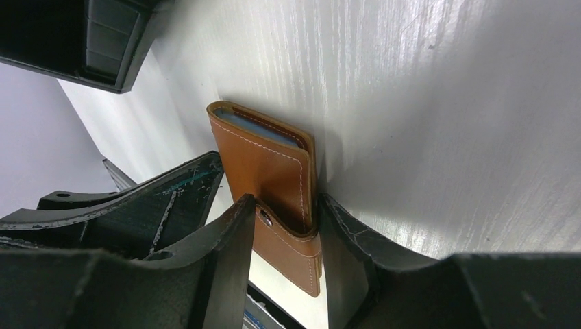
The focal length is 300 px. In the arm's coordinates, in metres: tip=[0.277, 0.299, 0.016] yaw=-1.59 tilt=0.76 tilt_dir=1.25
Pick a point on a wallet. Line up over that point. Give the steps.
Wallet: pixel (267, 150)
Going straight down, the gripper lands at: (285, 198)
Offset right in the image ≈ -0.008 m
Offset up in the image ≈ 0.027 m
Image right, in the arm's axes = (cos(yaw), sin(yaw)) = (cos(-1.59), sin(-1.59)) = (-0.019, -1.000)
Image up, in the arm's axes = (-sin(yaw), cos(yaw)) = (1.000, -0.019)
Move = offset right × image right + offset up × image up = -0.008 × (-0.019, -1.000) + 0.027 × (1.000, -0.019) = (0.027, 0.007) m
Goal = tip + move = (0.277, 0.299) + (0.027, 0.007) = (0.304, 0.306) m
Length of the move = √(0.027² + 0.007²) = 0.028 m
Already lined up (within 0.02 m)? 0.028 ≥ 0.02, so no
